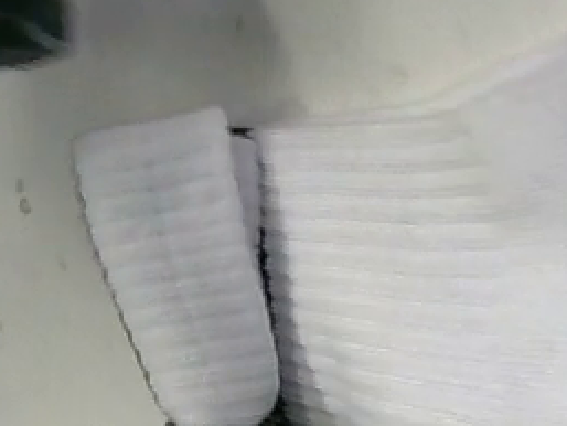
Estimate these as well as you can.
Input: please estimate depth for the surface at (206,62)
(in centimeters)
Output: 14.5 cm
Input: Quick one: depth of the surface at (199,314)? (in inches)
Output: 5.1 in
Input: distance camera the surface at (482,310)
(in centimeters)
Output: 11.1 cm
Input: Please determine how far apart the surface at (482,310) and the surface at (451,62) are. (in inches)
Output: 1.2 in
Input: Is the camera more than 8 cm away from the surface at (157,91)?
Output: Yes
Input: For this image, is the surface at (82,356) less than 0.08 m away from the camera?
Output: No
